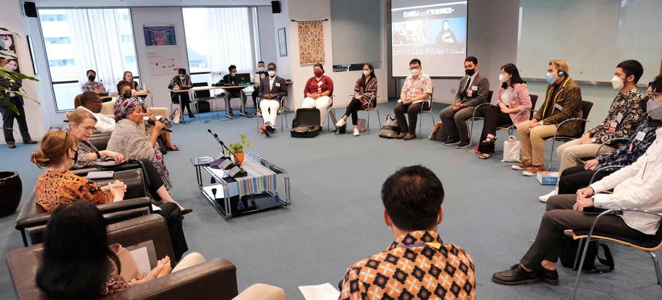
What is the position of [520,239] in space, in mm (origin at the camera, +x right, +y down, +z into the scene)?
(1434, 675, 3242)

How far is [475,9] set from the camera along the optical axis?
9.25 m

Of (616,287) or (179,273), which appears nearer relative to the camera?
(179,273)

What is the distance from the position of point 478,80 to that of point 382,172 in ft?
7.00

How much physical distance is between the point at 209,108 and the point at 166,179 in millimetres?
7432

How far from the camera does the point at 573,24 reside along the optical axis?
6496 mm

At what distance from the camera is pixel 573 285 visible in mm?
2615

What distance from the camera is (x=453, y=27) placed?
26.6ft

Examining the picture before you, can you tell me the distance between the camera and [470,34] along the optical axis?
9.45 m

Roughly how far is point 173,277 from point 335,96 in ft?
31.1

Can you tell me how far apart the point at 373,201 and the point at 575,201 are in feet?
6.12

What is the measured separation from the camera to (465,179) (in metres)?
4.79

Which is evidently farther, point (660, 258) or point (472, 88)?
point (472, 88)

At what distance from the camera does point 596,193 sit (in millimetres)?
2594

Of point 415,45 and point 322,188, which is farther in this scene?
point 415,45

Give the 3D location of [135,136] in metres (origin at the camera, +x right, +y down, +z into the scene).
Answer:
(-1.73, -0.12, 3.78)

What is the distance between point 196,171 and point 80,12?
742 cm

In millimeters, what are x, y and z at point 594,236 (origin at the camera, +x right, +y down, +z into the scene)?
(1463, 481, 2371)

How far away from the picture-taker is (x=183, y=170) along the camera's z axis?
5648 millimetres

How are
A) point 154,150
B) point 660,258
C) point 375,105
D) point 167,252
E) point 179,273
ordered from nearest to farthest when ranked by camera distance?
1. point 179,273
2. point 167,252
3. point 660,258
4. point 154,150
5. point 375,105

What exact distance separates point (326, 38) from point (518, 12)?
434 centimetres

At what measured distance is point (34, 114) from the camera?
323 inches

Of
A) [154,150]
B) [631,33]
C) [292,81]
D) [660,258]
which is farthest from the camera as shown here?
[292,81]
